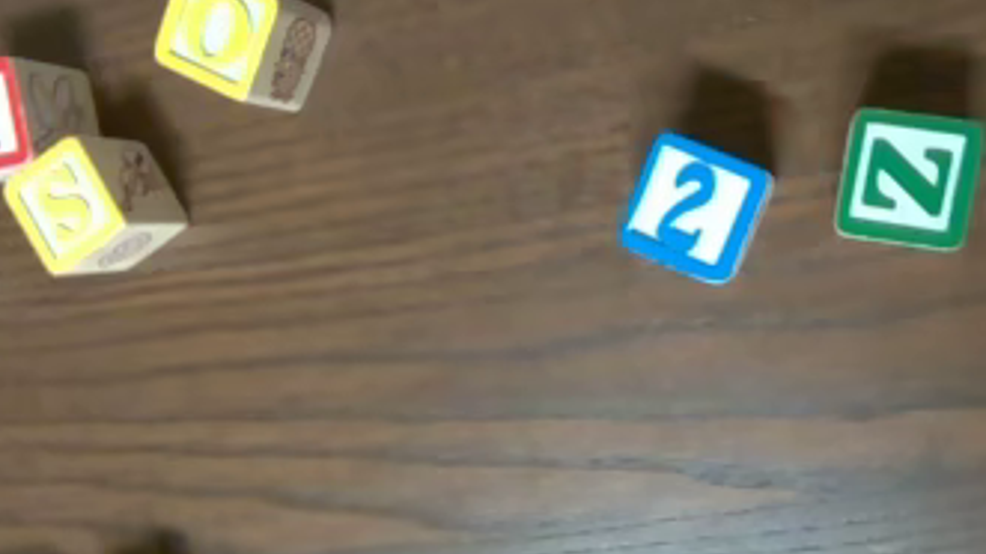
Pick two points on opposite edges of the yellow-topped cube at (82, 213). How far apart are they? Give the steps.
Physical span ≈ 4.1 cm
Opposite edges: (33, 246), (157, 164)
Apparent span = √((157 − 33)² + (246 − 164)²) = 149 px
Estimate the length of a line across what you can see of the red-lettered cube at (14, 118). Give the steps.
Physical span ≈ 2.9 cm
Opposite edges: (1, 59), (24, 164)
Apparent span = √((24 − 1)² + (164 − 59)²) = 107 px
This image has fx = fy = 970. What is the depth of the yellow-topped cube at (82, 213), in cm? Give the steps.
Depth = focal length × physical span / apparent span = 970 × 4.1 / 149 = 26.7 cm
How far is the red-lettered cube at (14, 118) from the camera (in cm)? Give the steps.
Depth = focal length × physical span / apparent span = 970 × 2.9 / 107 = 26.3 cm
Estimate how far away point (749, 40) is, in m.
0.257
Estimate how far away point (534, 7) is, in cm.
26.6
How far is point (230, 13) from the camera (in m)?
0.251
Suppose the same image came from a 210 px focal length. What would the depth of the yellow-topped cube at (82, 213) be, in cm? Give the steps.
Depth = focal length × physical span / apparent span = 210 × 4.1 / 149 = 5.8 cm
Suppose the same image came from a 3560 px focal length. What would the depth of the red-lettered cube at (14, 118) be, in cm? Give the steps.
Depth = focal length × physical span / apparent span = 3560 × 2.9 / 107 = 96.5 cm
